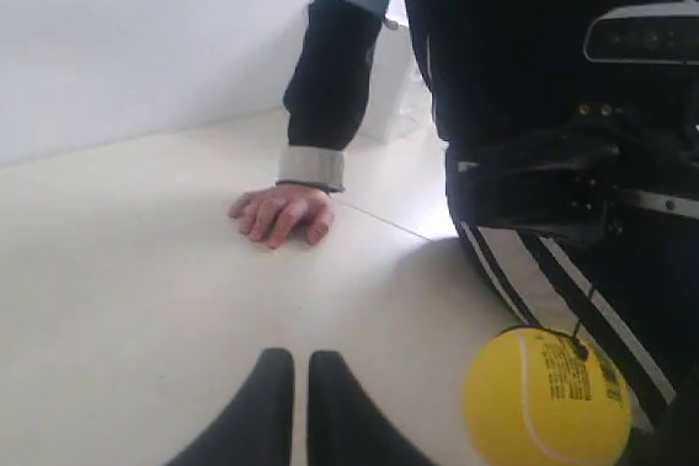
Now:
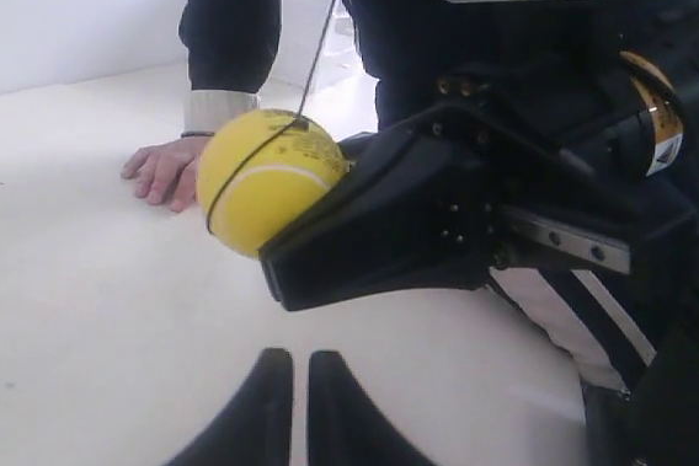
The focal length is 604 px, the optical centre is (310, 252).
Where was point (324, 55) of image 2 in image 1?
[397, 112]
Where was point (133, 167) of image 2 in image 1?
[238, 208]
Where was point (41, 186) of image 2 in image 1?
[167, 220]
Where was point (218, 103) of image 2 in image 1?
[311, 158]
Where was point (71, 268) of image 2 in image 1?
[197, 290]
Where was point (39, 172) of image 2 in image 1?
[165, 208]
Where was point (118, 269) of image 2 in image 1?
[231, 293]
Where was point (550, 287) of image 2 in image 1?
[592, 338]
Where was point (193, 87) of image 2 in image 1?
[291, 143]
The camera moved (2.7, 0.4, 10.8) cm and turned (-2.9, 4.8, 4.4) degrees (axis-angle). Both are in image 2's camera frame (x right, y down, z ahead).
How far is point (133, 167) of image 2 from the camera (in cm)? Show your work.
In image 1: (238, 208)
Lens distortion: small
With the camera's turn undone = (238, 208) rotated by (2.9, -4.8, -4.4) degrees = (181, 184)
Parallax in x = 181 − 133 = 48 px
Pixels from centre = 181 − 310 = -129 px
Depth = (focal length × move right − pixels from centre × move ahead) / parallax = (604 × 2.7 − (-129) × 10.8) / 48 = (1630.8 − (-1393.2)) / 48 = 3024 / 48 = 63.0 cm
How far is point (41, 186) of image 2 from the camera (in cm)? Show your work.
In image 1: (167, 220)
Lens distortion: small
With the camera's turn undone = (167, 220) rotated by (2.9, -4.8, -4.4) degrees = (108, 201)
Parallax in x = 108 − 41 = 67 px
Pixels from centre = 108 − 310 = -202 px
Depth = (focal length × move right − pixels from centre × move ahead) / parallax = (604 × 2.7 − (-202) × 10.8) / 67 = (1630.8 − (-2181.6)) / 67 = 3812.4 / 67 = 56.9 cm
